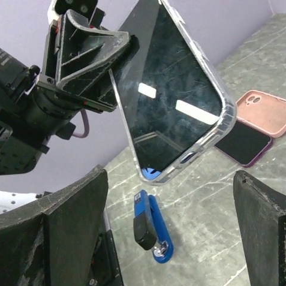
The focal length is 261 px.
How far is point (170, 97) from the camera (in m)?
0.155
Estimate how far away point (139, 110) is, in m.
0.175
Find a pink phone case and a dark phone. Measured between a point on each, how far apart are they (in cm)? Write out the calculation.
Pink phone case: pixel (270, 112), depth ~ 49.2 cm
Dark phone: pixel (242, 143), depth ~ 47.8 cm
Gap across the image ~ 8.2 cm
Depth gap = 49.2 - 47.8 = 1.4 cm
Total distance = sqrt(gap across the image**2 + depth gap**2) = sqrt(8.2**2 + 1.4**2) = 8.3 cm
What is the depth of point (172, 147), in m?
0.146
